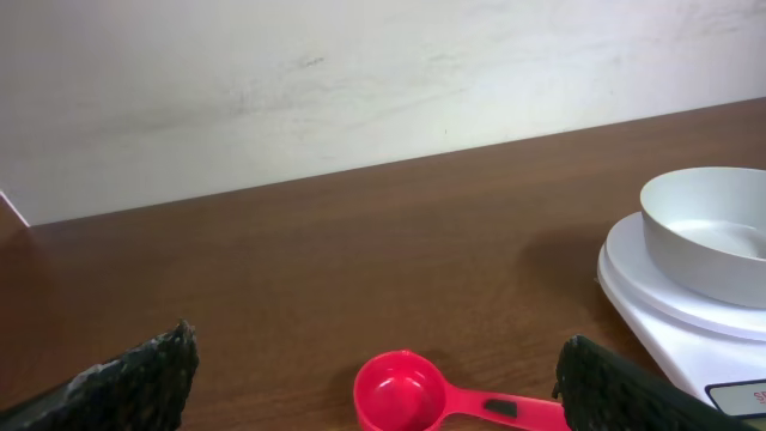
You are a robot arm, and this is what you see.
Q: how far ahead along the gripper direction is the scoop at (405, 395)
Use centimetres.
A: Around 10.9 cm forward.
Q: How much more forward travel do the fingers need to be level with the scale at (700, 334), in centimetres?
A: 11.6 cm along the approach axis.
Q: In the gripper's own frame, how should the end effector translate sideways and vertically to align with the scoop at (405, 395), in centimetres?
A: It's 1.5 cm right and 15.0 cm down in the gripper's frame.
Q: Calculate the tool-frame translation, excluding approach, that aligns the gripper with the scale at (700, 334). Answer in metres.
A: The sideways and vertical offset from the gripper's axis to the scale at (700, 334) is 0.202 m right and 0.103 m down.
